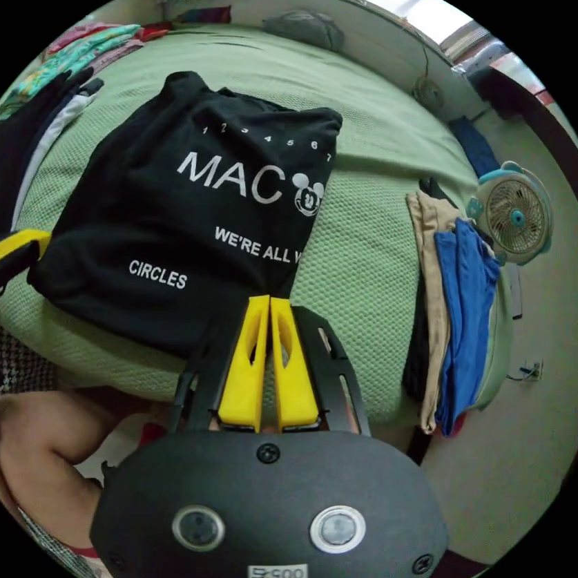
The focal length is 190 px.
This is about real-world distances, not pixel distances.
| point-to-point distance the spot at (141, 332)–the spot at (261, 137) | 0.234 meters |
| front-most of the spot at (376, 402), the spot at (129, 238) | The spot at (129, 238) |
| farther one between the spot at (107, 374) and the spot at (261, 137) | The spot at (261, 137) |
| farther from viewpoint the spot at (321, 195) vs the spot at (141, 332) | The spot at (321, 195) |
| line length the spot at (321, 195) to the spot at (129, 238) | 0.201 meters |
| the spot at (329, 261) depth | 0.212 meters |
